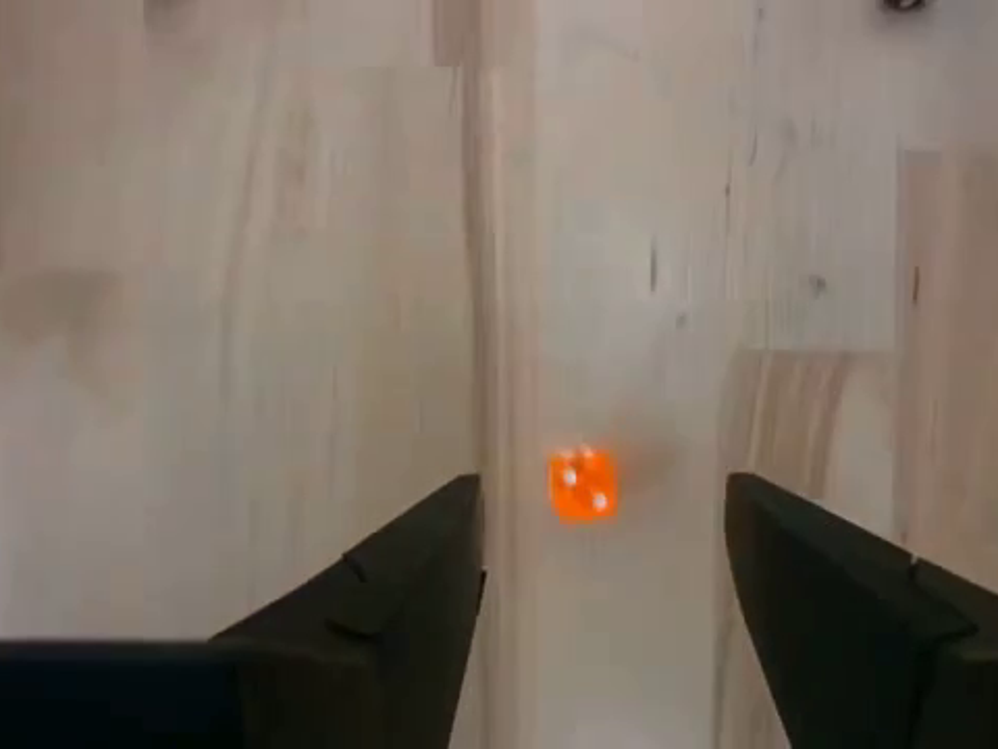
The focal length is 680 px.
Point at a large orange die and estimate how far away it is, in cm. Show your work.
Location: (581, 469)
Opposite edges: (583, 448), (583, 521)
Apparent span = 521 - 448 = 73 px
Real span ≈ 1.7 cm
Distance = focal length · real span / apparent span = 680 · 1.7 / 73 = 15.8 cm
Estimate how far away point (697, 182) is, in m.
0.16
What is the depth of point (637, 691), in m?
0.16
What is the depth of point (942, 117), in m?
0.16
